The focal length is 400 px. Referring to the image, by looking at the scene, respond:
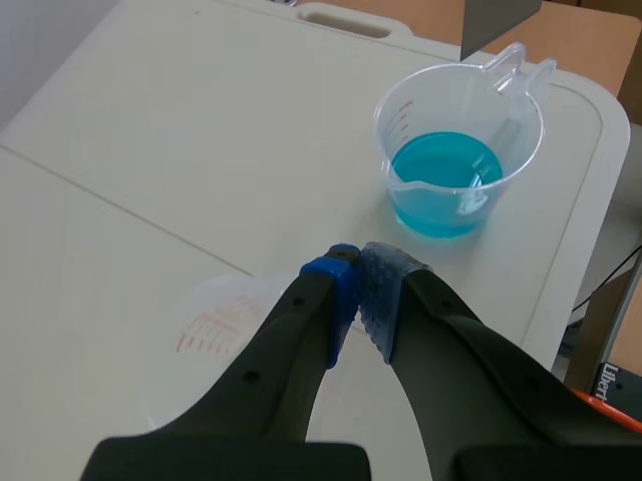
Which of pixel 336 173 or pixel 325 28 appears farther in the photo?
pixel 325 28

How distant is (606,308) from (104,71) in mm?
648

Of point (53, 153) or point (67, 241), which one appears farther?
point (53, 153)

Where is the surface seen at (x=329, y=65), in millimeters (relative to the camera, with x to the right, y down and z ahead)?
(5, -176, 376)

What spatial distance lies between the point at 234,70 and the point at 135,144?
0.399ft

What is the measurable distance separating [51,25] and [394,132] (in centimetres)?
54.5

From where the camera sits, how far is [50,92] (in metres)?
0.424

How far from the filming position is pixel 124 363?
29.7 centimetres

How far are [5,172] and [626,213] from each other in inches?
46.63

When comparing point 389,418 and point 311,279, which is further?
point 389,418

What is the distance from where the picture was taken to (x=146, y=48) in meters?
0.427

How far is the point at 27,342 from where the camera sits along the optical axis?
317mm

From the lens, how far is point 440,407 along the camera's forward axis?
8.6cm

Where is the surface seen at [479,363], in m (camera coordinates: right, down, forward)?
(0.028, 0.021, 0.072)

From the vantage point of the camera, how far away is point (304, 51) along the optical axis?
388mm

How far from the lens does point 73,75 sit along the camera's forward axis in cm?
42.9

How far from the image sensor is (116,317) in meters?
0.312
